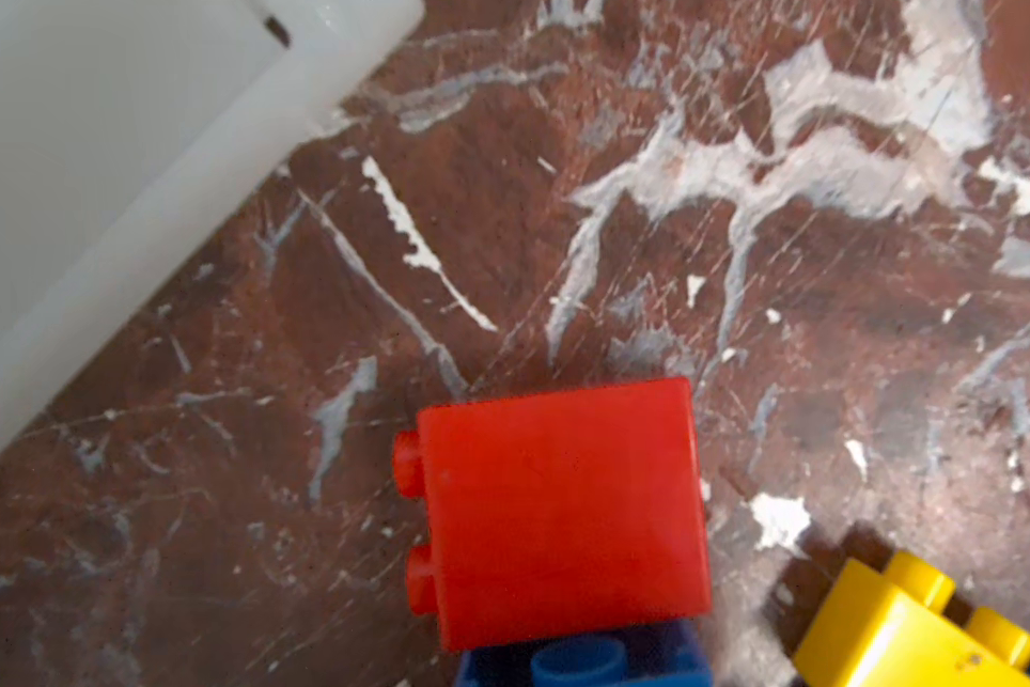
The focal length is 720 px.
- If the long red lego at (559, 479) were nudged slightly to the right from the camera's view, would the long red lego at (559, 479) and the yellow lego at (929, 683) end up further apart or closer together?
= closer together
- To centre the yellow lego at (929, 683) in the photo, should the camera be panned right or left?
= right
